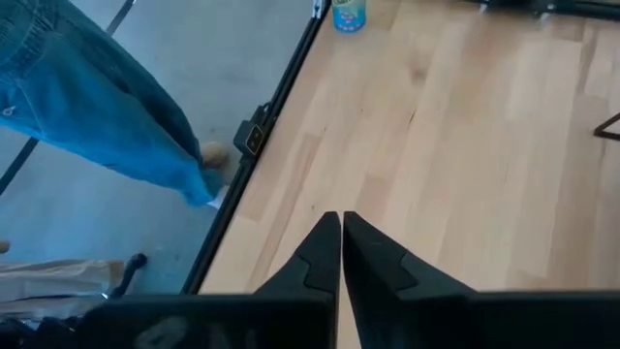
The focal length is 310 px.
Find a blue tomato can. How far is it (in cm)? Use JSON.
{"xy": [347, 27], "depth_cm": 62.8}
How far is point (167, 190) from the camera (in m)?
1.529
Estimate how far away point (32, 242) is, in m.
1.555
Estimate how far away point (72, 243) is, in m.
1.515
